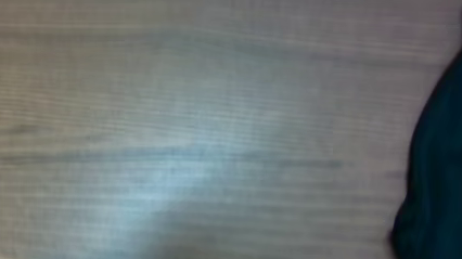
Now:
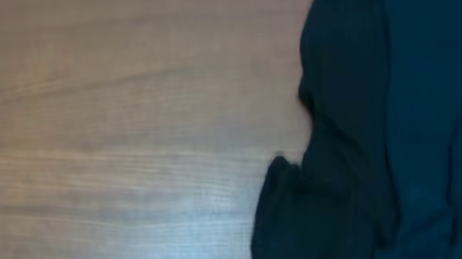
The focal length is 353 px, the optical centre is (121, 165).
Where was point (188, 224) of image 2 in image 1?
out of view
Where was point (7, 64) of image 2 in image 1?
out of view
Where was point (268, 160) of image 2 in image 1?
out of view
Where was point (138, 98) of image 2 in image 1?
[144, 191]
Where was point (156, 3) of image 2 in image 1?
[186, 11]
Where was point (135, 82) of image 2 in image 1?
[140, 163]
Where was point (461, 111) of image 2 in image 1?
out of view
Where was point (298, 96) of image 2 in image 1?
[390, 235]
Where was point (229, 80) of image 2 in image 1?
[286, 185]
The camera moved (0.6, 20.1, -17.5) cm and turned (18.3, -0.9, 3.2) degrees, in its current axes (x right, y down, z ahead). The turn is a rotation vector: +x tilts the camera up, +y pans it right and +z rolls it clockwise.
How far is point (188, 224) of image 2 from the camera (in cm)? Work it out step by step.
Same point in image 1: out of view, so can't triangulate
Estimated depth ≈ 37.6 cm
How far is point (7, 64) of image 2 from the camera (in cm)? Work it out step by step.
Same point in image 1: out of view, so can't triangulate
Estimated depth ≈ 52.7 cm
